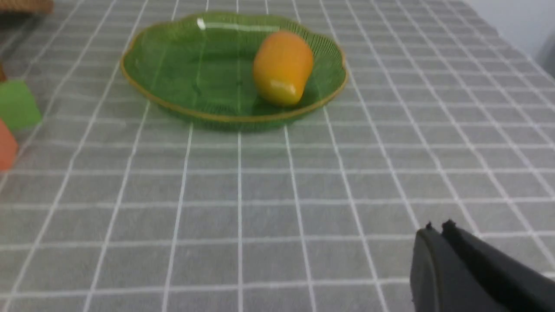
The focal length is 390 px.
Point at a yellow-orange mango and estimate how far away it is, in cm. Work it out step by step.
Position in the image: (284, 60)
Endpoints: (255, 57), (308, 78)
Apparent size = sqrt((308 - 255)^2 + (78 - 57)^2) = 57 px
True size: about 6.1 cm
Depth = focal length * true size / apparent size = 390 * 6.1 / 57 = 41.7 cm
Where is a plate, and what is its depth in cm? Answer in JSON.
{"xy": [185, 63], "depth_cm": 48.1}
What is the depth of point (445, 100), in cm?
47.2
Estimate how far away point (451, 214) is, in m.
0.330
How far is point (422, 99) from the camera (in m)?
0.470
